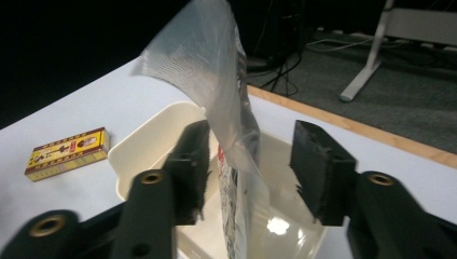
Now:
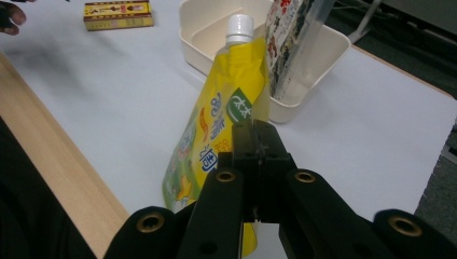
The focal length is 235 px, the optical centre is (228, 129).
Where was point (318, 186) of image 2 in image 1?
on the gripper
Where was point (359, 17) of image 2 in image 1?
[365, 52]
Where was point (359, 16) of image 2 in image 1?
[365, 51]
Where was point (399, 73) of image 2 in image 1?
[437, 166]
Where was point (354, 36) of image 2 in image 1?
[364, 74]
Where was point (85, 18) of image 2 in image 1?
[27, 171]
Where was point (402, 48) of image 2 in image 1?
[424, 72]
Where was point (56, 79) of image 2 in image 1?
out of view
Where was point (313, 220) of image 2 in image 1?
on the gripper
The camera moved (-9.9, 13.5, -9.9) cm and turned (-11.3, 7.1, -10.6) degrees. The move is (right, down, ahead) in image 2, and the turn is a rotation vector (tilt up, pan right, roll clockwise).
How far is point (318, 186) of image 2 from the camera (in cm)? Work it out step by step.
Match in image 1: it moves with the camera, so can't triangulate
Estimated depth ~ 6.9 cm
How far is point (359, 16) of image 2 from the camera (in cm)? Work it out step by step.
Match in image 1: (365, 51)
Lens distortion: small
Corrected for the turn = (365, 51) rotated by (11.3, -7.1, 10.6) degrees = (353, 28)
Disparity in y = 28 - 16 = 12 px
Pixels from centre = 28 - 129 = -101 px
Depth = (focal length * move down - pixels from centre * move ahead) / disparity = (235 * 13.5 - (-101) * (-9.9)) / 12 = (3172.5 - 999.9) / 12 = 2172.6 / 12 = 181.0 cm
